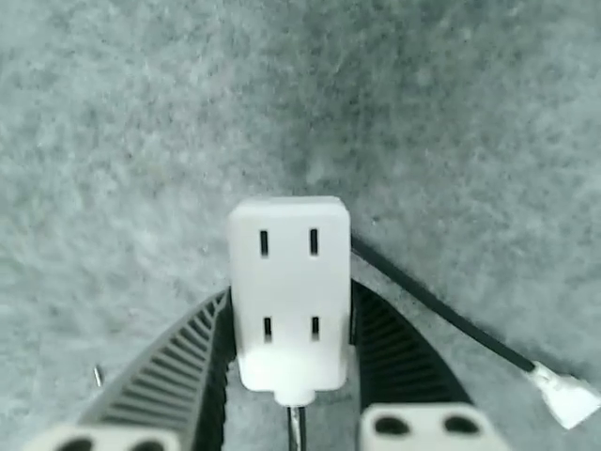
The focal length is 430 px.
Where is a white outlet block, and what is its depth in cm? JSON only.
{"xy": [289, 283], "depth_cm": 11.5}
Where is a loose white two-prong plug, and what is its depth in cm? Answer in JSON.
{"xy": [568, 399], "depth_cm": 19.3}
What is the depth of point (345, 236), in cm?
11.2
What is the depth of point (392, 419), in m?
0.076
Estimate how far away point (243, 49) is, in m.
0.134
